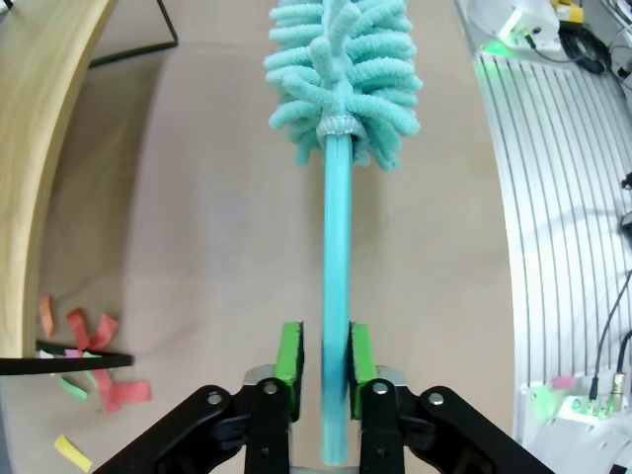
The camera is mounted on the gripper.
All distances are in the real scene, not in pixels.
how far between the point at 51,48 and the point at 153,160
around 6.9in

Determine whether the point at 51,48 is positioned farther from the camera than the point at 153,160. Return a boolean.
false

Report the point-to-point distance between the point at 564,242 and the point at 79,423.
around 28.2in

